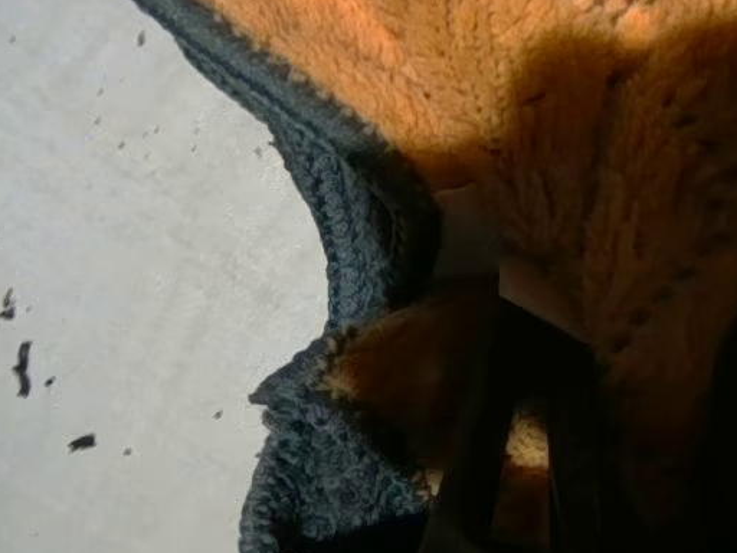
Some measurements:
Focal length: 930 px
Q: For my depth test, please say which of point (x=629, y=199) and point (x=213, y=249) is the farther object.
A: point (x=213, y=249)
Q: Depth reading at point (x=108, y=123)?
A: roughly 14.3 centimeters
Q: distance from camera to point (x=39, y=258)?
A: roughly 14.9 centimeters
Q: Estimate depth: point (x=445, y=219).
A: roughly 11.2 centimeters
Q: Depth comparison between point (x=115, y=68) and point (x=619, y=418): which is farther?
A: point (x=115, y=68)
